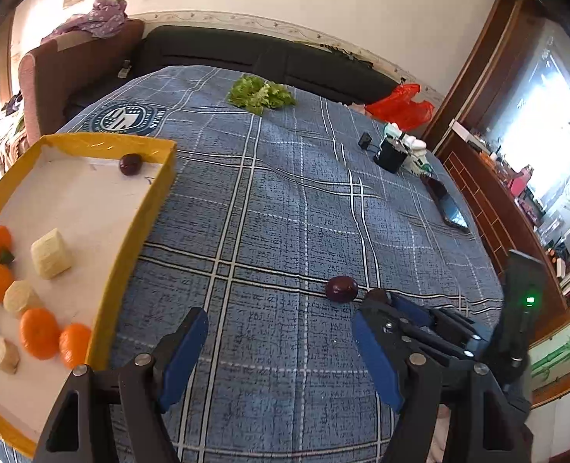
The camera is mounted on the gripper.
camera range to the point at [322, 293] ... 8.6 inches
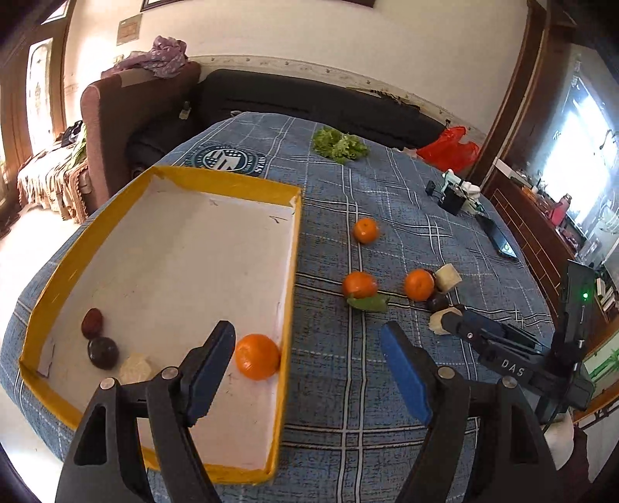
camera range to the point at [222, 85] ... 47.5 inches
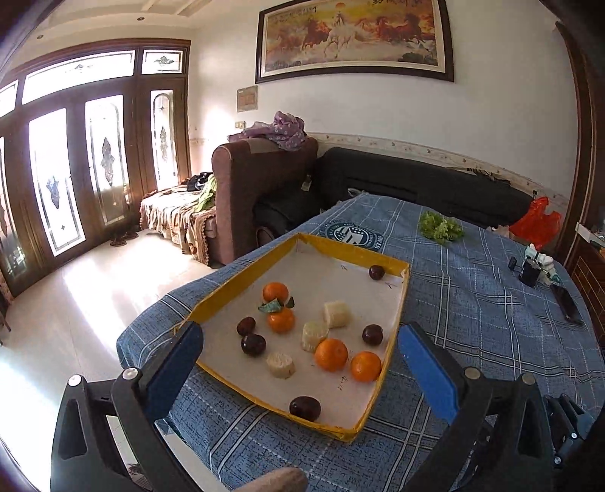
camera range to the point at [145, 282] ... 60.7 inches
